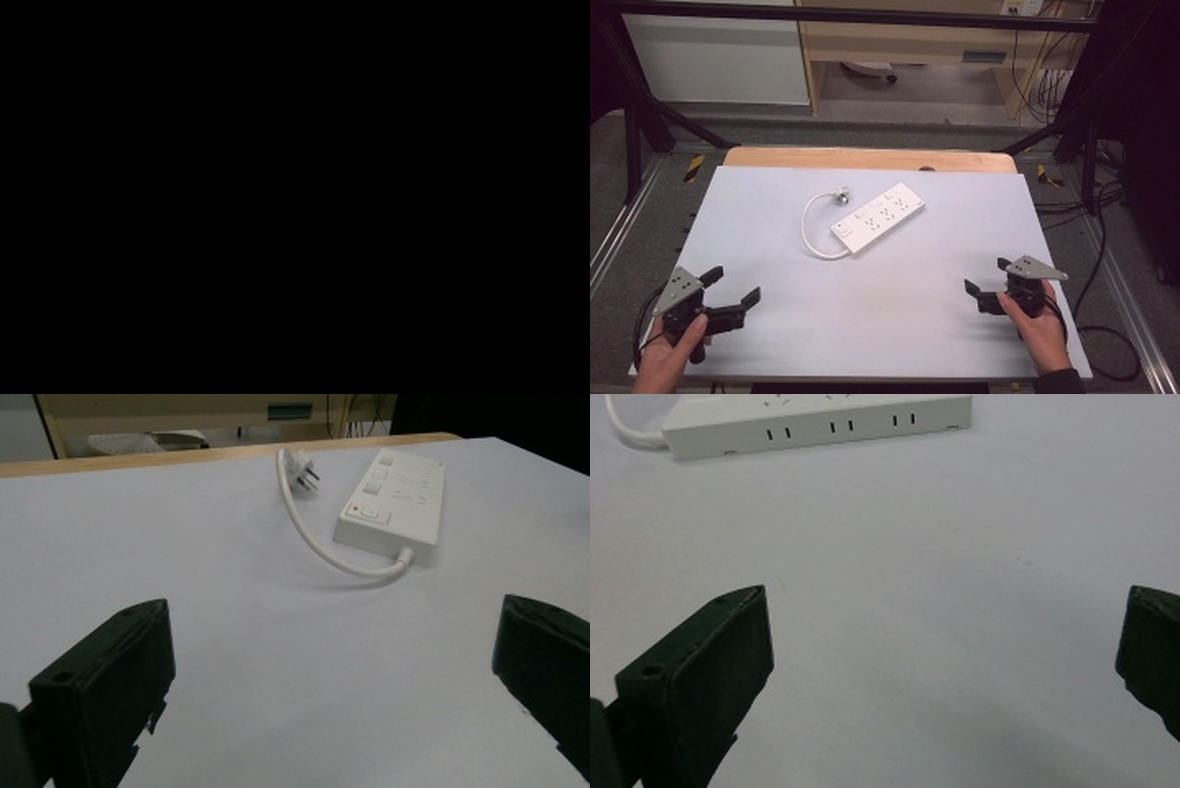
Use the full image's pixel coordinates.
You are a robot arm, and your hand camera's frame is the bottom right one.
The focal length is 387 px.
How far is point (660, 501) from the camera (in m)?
0.238
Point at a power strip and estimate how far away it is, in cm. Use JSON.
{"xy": [819, 408], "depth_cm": 26.0}
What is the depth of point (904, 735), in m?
0.132
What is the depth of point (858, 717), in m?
0.137
